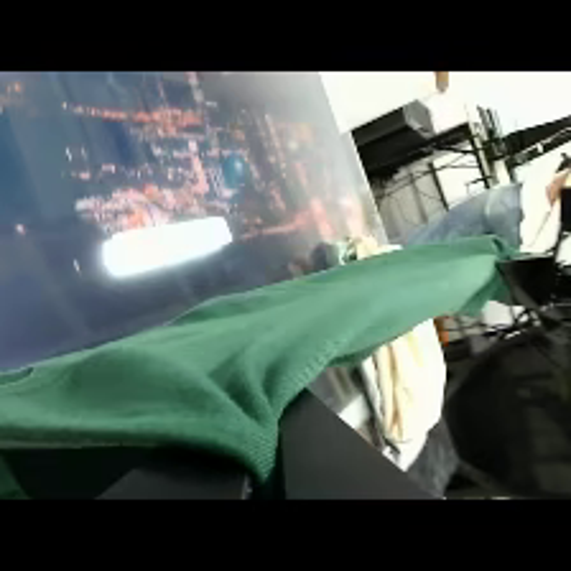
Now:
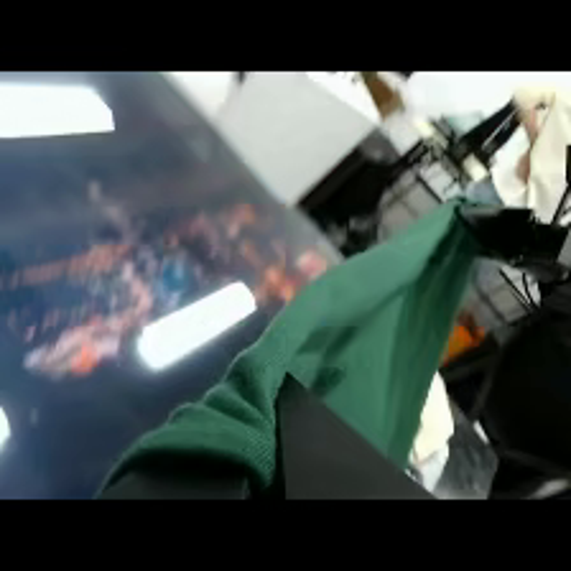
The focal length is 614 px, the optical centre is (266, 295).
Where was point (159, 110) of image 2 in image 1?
out of view
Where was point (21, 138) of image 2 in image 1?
out of view
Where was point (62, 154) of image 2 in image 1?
out of view
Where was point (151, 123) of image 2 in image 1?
out of view
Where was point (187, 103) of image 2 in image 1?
out of view
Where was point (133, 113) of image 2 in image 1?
out of view
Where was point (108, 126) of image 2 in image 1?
out of view
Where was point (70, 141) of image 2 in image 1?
out of view
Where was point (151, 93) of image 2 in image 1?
out of view
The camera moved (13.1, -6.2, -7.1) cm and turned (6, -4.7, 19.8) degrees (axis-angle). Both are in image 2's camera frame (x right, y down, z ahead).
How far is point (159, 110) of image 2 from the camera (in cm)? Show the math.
Same point in image 1: out of view, so can't triangulate
Depth ≈ 119.7 cm
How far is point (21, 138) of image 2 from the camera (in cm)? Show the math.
Same point in image 1: out of view, so can't triangulate
Depth ≈ 88.5 cm
